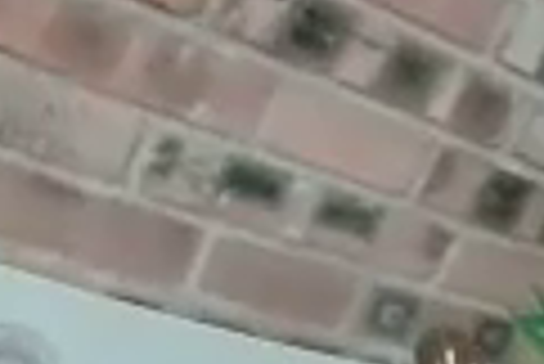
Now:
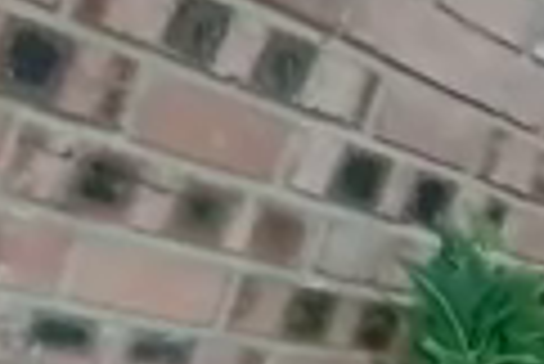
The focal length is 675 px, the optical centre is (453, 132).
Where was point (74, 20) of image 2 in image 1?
out of view
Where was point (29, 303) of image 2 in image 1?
[224, 147]
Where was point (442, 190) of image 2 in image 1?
out of view
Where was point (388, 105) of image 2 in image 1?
out of view
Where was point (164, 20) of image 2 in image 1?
out of view
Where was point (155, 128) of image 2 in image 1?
out of view
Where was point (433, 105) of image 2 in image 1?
out of view
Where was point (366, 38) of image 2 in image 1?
out of view
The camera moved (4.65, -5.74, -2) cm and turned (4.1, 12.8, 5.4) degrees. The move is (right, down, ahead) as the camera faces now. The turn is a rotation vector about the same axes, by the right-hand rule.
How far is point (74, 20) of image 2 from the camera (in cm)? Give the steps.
Same point in image 1: out of view, so can't triangulate
Estimated depth ≈ 39.3 cm
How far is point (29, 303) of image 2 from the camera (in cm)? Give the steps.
Same point in image 1: (224, 147)
Lens distortion: too large to triangulate
Estimated depth ≈ 40.8 cm
